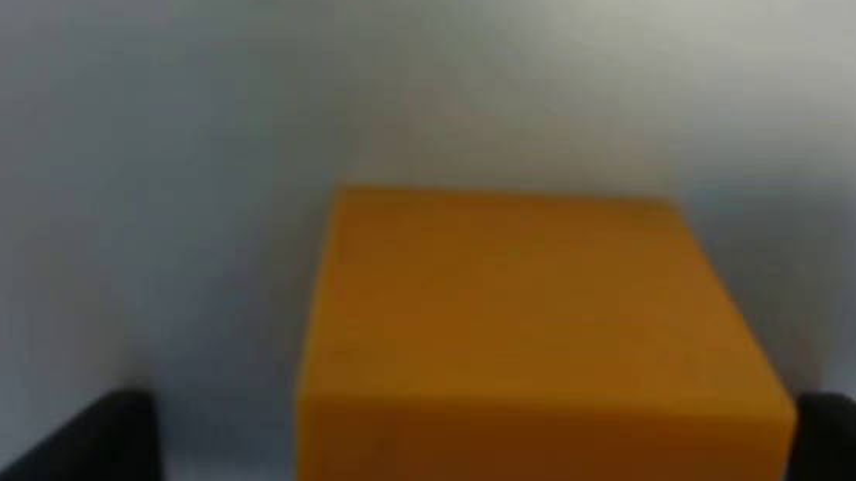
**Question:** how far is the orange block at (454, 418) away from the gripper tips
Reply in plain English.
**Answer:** The distance separating the orange block at (454, 418) from the fingertips is 0.037 m.

